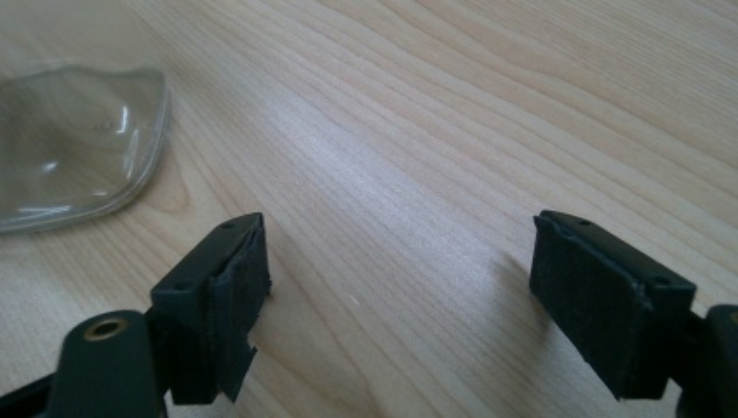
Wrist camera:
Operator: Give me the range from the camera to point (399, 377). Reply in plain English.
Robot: 9.7 cm, roughly.
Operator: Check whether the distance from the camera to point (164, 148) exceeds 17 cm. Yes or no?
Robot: no
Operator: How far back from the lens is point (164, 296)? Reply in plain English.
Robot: 6.0 cm.
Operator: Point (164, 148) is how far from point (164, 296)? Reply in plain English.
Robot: Around 8.4 cm, point to point.
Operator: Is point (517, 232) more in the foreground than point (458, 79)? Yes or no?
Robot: yes
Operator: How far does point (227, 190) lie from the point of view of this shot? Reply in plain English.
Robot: That's 12.1 cm.
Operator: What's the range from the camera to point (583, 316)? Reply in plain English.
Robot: It's about 7.6 cm away.
